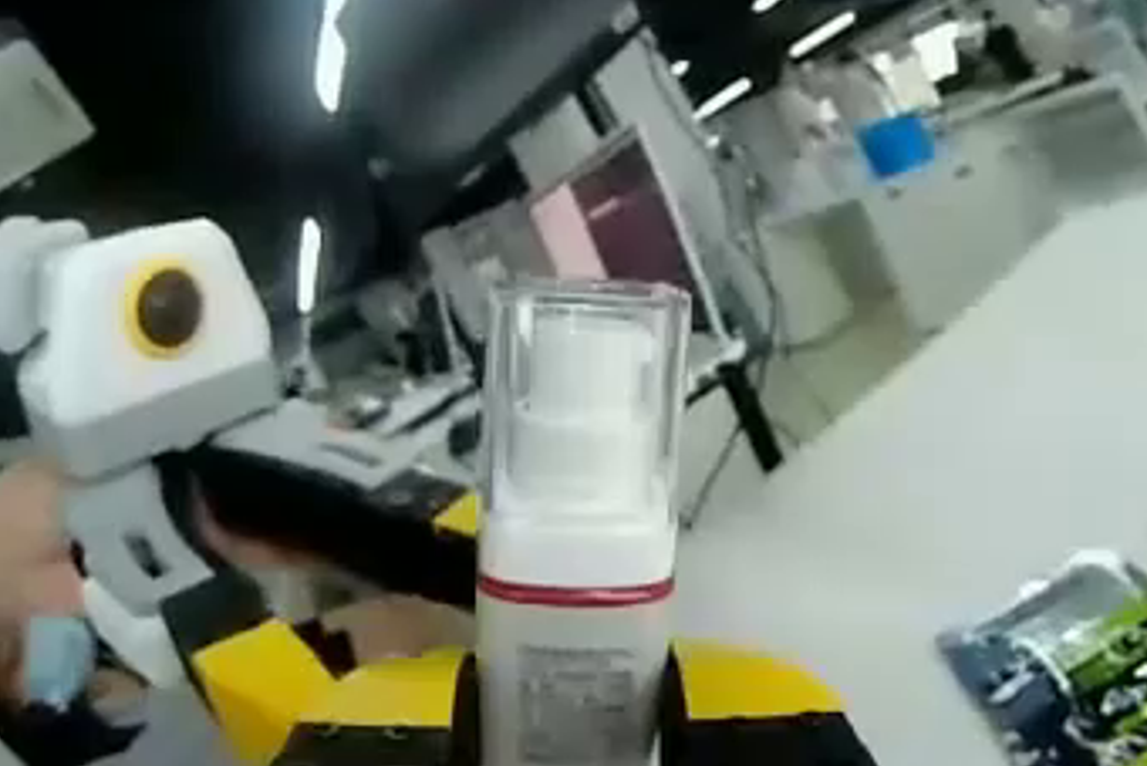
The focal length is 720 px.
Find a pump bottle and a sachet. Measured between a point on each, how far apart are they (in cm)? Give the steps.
Pump bottle: at (578, 605), depth ≈ 9.4 cm
Sachet: at (1098, 683), depth ≈ 23.8 cm
Difference across the image ≈ 27.4 cm
Depth difference = 23.8 − 9.4 = 14.4 cm
Total distance = √(difference across the image² + depth difference²) = √(27.4² + 14.4²) = 31.0 cm
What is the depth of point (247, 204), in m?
3.914
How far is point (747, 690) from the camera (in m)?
0.091
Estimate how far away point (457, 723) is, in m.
0.087
